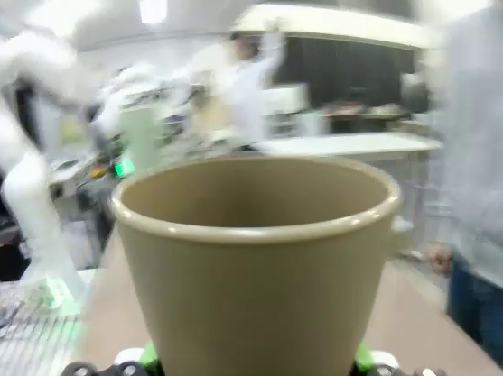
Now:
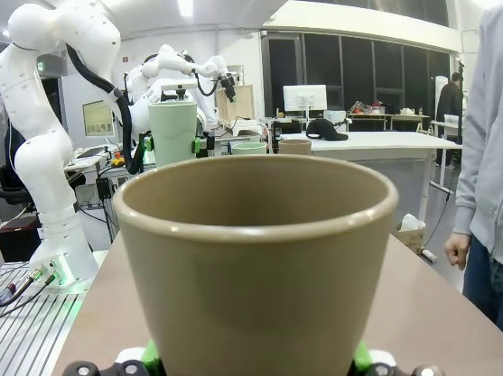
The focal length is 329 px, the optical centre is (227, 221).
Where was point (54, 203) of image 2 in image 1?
[40, 227]
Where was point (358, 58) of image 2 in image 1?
[325, 59]
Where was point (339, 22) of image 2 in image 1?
[307, 24]
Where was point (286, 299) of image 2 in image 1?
on the gripper
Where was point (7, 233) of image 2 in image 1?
out of view
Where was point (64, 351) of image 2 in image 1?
out of view
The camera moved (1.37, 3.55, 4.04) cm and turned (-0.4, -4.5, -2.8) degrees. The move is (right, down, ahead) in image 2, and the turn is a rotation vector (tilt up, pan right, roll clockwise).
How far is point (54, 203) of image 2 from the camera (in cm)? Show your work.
In image 1: (40, 227)
Lens distortion: too large to triangulate
Depth: about 76.5 cm
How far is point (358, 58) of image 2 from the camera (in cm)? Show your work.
In image 1: (325, 59)
Lens distortion: too large to triangulate
Depth: about 440.2 cm
